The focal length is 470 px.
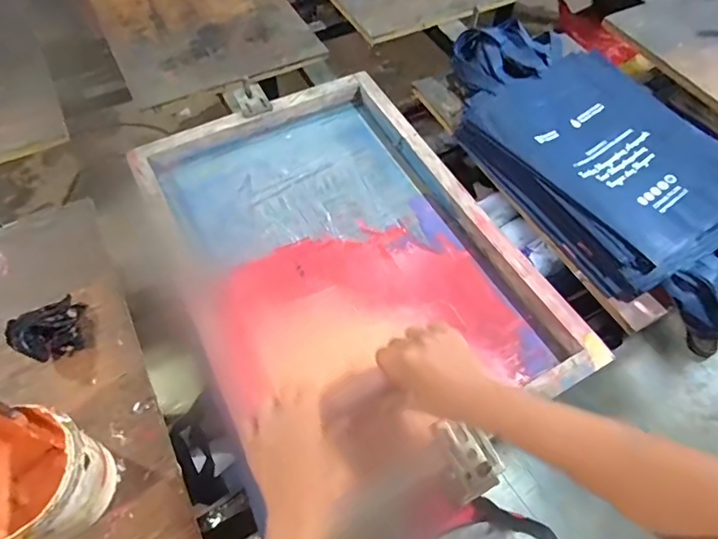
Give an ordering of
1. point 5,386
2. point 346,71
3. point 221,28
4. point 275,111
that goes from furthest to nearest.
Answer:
point 346,71 → point 221,28 → point 275,111 → point 5,386

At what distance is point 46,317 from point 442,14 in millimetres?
992

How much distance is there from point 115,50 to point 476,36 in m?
0.738

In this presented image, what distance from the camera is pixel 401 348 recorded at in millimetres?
499

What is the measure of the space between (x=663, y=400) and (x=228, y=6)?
1.756 metres

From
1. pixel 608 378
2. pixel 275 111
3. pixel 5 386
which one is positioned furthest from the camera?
pixel 608 378

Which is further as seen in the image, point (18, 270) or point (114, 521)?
point (18, 270)

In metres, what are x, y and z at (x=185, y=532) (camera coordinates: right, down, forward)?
(-0.193, 0.291, 0.524)

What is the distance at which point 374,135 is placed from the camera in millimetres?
868

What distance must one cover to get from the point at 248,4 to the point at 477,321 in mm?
925

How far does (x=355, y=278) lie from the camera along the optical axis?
2.317 ft

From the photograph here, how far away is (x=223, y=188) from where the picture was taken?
795 millimetres

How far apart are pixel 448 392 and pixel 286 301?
29.1cm

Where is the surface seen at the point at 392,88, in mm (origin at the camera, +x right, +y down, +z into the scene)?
(181, -968, 2527)

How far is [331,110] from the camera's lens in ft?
2.887

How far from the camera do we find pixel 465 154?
33.84 inches

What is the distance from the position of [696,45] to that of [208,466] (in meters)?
1.352

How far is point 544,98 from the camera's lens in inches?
32.97

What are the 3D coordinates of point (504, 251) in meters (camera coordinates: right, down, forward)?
(0.211, -0.025, 0.688)

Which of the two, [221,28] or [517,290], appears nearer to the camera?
[517,290]

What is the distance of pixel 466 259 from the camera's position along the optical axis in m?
0.717

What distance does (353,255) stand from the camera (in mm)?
727

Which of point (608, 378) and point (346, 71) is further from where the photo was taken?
point (346, 71)
